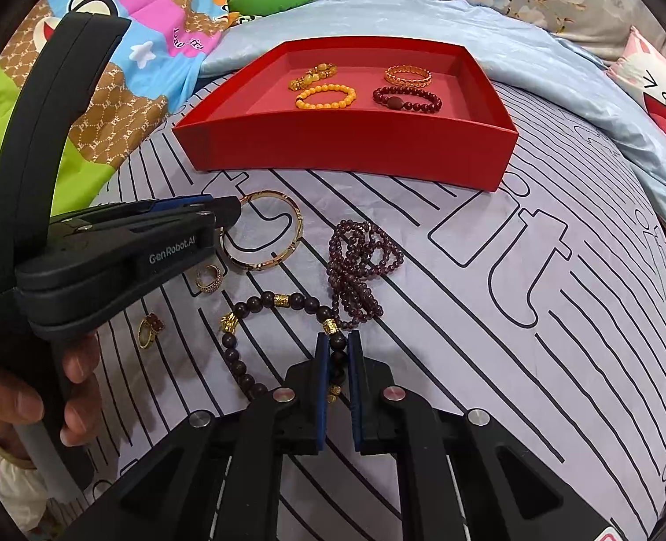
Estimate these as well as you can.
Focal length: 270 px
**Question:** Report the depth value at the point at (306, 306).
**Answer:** 13.9 cm

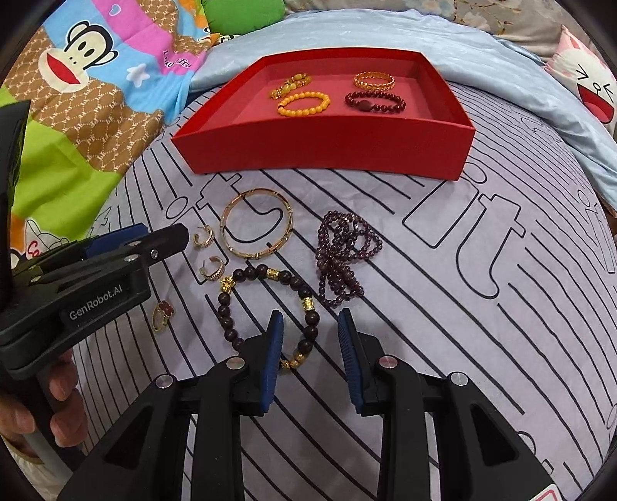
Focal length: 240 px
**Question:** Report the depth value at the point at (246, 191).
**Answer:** 18.4 cm

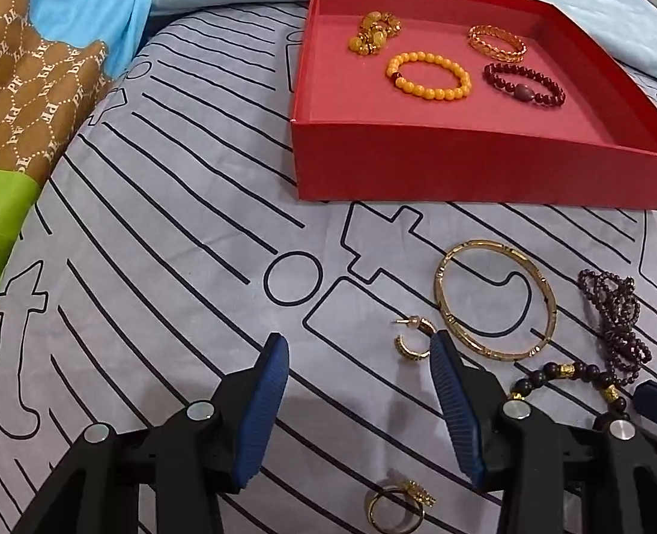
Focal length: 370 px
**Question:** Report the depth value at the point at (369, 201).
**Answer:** 18.3 cm

